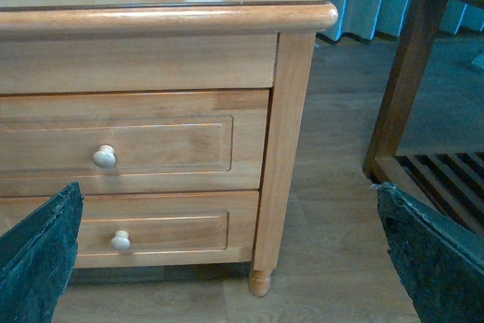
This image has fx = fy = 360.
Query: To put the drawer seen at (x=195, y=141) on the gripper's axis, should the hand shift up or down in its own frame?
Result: Down.
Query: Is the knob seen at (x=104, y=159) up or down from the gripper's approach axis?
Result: Down.
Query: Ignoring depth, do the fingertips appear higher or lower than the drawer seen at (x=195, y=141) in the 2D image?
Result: Lower.
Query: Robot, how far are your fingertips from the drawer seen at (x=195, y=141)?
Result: Approximately 32.1 centimetres.
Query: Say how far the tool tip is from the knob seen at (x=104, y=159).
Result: About 32.5 centimetres.
